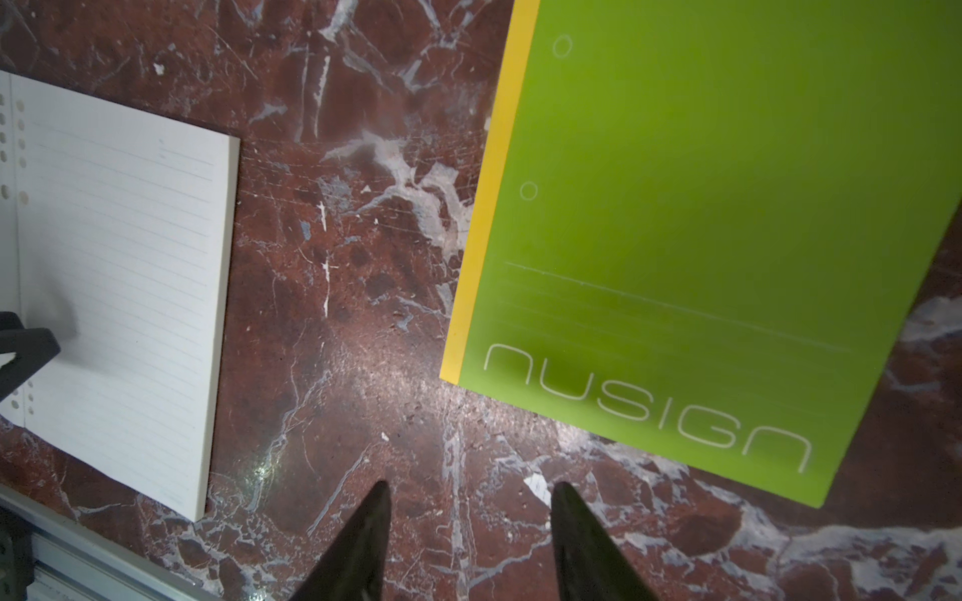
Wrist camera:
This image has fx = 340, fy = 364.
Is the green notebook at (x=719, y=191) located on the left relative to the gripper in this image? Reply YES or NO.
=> NO
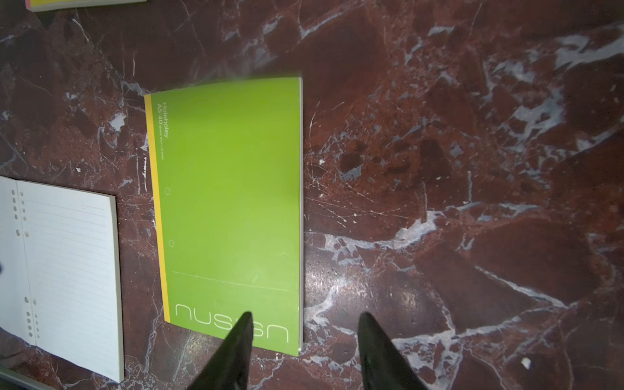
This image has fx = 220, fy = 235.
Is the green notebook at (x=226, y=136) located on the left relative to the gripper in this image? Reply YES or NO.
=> YES
